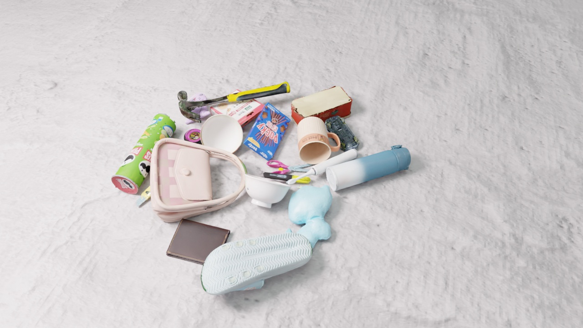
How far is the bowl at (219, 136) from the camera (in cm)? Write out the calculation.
Opposite edges: (200, 133), (242, 133)
Physical size ≈ 11.5 cm
Size in pixels = 242 - 200 = 42 px
Focal length ≈ 420 px
Distance from the camera = focal length × physical size / size in pixels = 420 × 11.5 / 42 = 115.0 cm
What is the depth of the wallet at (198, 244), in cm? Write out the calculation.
Opposite edges: (176, 228), (226, 241)
Physical size ≈ 11.9 cm
Size in pixels = √((226 - 176)² + (241 - 228)²) = 52 px
Distance from the camera = focal length × physical size / size in pixels = 420 × 11.9 / 52 = 96.1 cm
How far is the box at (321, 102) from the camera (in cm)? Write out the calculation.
Opposite edges: (291, 113), (352, 99)
Physical size ≈ 18.1 cm
Size in pixels = √((352 - 291)² + (113 - 99)²) = 63 px
Distance from the camera = focal length × physical size / size in pixels = 420 × 18.1 / 63 = 120.7 cm
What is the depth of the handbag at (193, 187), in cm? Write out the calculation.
Opposite edges: (149, 180), (244, 180)
Physical size ≈ 23.5 cm
Size in pixels = 244 - 149 = 95 px
Distance from the camera = focal length × physical size / size in pixels = 420 × 23.5 / 95 = 103.9 cm
